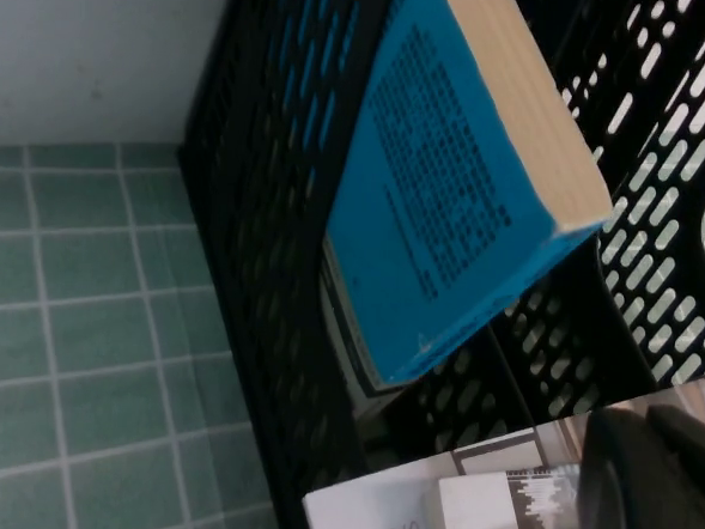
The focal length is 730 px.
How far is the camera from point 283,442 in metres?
0.36

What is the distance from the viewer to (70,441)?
14.03 inches

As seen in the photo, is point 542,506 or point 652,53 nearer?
point 542,506

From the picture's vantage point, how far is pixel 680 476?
0.09 m

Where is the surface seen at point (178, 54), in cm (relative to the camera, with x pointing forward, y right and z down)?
(40.2, -9.4, -11.4)

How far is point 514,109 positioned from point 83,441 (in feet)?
0.88

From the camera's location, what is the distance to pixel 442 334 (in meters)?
0.23

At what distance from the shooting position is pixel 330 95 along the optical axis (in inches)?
11.21

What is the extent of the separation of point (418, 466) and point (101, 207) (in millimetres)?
261

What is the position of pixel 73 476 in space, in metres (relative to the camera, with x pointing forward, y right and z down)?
(0.348, -0.132, 0.101)

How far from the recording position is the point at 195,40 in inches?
15.60

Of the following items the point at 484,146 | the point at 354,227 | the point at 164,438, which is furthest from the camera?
the point at 164,438

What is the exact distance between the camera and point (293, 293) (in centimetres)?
33.0

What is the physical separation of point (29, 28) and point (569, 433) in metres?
0.31

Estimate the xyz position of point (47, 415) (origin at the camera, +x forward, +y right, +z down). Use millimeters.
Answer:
(359, -149, 74)

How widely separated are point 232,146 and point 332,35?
11.9cm

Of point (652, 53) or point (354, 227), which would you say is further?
point (652, 53)

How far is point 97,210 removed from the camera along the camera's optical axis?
17.00 inches

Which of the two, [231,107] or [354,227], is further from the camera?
[231,107]

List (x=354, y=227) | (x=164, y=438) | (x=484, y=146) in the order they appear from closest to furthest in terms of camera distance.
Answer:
(x=484, y=146), (x=354, y=227), (x=164, y=438)

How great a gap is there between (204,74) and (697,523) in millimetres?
386

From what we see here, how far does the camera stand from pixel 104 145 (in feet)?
1.48

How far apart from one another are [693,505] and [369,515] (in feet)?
0.65
